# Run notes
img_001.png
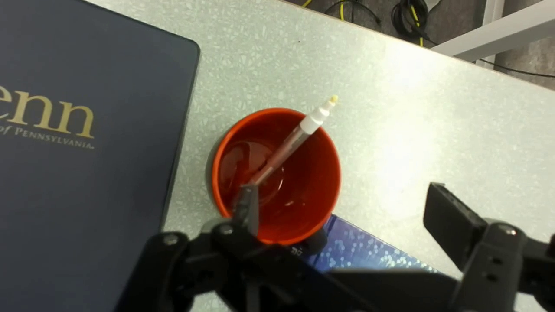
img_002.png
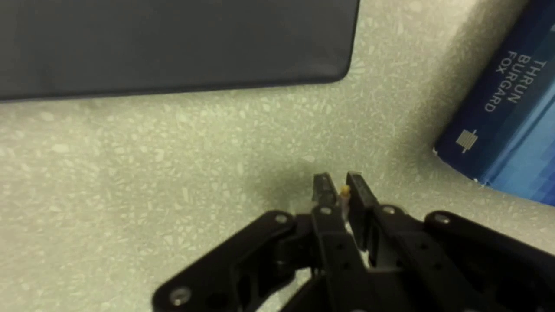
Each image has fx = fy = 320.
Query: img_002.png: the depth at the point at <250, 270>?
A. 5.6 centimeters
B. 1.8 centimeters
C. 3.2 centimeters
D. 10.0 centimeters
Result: D
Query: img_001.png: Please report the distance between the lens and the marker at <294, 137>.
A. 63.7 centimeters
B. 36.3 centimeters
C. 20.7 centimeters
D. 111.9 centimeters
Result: C
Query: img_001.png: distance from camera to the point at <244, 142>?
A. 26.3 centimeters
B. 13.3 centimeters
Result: A
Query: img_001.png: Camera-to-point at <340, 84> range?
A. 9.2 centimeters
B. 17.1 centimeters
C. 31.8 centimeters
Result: C
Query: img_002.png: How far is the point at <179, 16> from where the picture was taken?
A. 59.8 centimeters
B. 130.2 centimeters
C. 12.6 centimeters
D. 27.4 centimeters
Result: C
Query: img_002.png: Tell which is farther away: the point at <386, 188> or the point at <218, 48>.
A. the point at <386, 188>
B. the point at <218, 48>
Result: A
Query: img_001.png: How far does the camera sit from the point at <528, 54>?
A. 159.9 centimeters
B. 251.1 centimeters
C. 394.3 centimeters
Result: A
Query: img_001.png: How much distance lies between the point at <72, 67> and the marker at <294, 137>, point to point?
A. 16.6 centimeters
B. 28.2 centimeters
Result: A
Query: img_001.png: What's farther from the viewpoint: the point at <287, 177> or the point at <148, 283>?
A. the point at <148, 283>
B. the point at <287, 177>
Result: B
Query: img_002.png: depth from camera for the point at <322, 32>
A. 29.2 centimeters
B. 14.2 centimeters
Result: B
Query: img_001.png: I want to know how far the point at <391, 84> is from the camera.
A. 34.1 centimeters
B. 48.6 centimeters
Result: A
